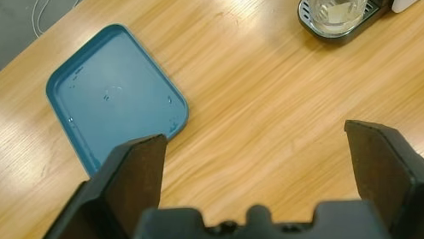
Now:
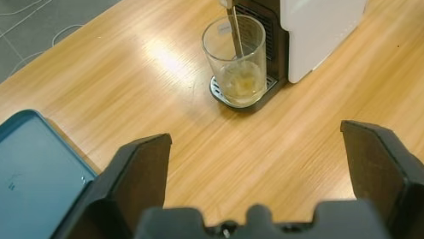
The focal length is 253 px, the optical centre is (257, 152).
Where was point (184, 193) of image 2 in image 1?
[258, 125]
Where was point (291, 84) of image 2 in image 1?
[393, 14]
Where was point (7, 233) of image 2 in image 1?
[104, 138]
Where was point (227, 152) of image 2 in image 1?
[308, 87]
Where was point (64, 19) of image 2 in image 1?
out of view
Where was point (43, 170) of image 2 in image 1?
[132, 85]
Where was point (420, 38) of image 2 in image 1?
out of view
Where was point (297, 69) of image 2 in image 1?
out of view
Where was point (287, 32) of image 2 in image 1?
out of view
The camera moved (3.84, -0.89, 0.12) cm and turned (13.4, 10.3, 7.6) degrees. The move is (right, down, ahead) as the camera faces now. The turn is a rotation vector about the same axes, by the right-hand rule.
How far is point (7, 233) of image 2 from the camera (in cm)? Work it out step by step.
In image 1: (104, 138)
Lens distortion: too large to triangulate
Depth ≈ 31.7 cm
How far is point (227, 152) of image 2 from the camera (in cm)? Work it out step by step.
In image 1: (308, 87)
Lens distortion: small
Corrected for the turn = (308, 87) rotated by (-13.4, -10.3, -7.6) degrees = (256, 145)
Parallax in x = 256 - 227 = 29 px
Pixels from centre = 256 - 257 = -1 px
Depth = (focal length · move right - pixels from centre · move ahead) / parallax = (253 · 3.84 - (-1) · 0.12) / 29 = (971.52 - (-0.12)) / 29 = 971.64 / 29 = 33.5 cm
